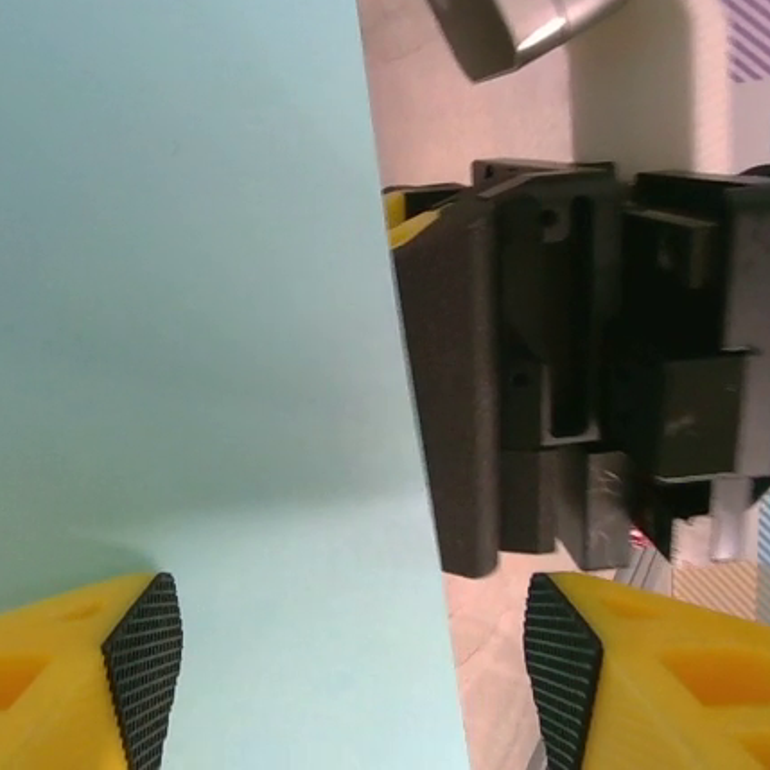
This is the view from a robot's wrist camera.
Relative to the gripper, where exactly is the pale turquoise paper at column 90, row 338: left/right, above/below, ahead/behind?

left 0.030 m, up 0.037 m, forward 0.005 m

